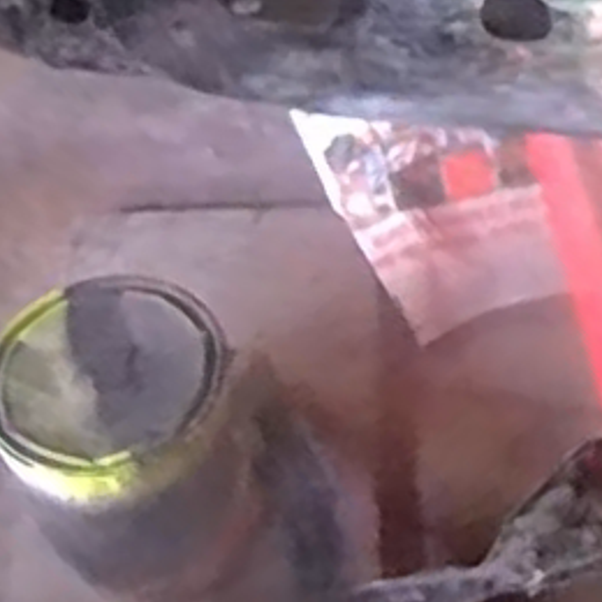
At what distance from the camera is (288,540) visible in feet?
3.163

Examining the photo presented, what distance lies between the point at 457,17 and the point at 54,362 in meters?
0.526

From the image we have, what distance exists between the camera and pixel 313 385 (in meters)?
1.097

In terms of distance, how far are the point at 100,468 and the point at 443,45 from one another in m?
0.469

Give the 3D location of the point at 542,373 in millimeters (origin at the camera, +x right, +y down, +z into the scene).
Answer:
(207, 62, 1093)

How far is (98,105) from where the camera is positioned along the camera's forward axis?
4.487 feet

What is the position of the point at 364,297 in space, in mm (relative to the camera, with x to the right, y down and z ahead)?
(56, -3, 1124)

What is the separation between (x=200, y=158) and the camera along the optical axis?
1.323m

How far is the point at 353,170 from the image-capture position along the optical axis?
1.152 meters

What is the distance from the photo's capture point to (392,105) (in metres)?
0.457

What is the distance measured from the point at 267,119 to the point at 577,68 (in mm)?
917

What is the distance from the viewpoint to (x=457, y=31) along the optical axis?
0.423 m

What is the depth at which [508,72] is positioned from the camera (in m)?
0.433

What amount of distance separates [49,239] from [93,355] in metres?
0.381

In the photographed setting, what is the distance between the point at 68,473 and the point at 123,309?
0.128 meters

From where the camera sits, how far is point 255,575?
3.188ft

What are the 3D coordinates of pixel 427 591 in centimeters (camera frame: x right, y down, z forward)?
(7.8, 17.9, 79.1)

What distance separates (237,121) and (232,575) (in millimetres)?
547
